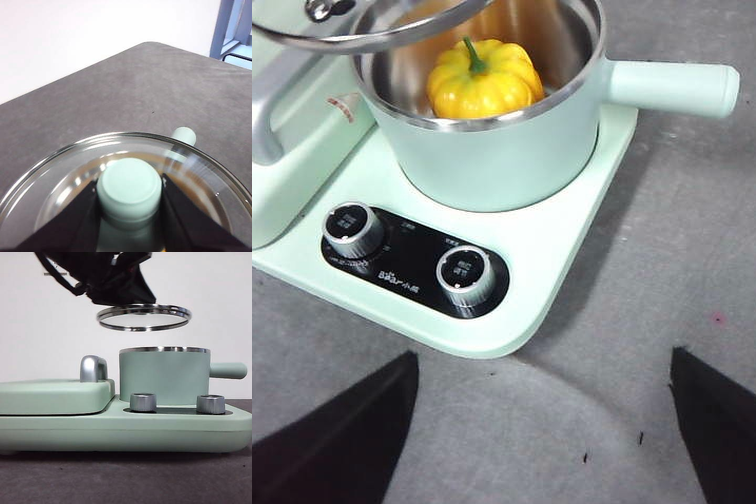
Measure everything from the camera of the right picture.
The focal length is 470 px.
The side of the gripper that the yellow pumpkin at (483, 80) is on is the left.
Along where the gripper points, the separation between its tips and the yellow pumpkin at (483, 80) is 9 inches.
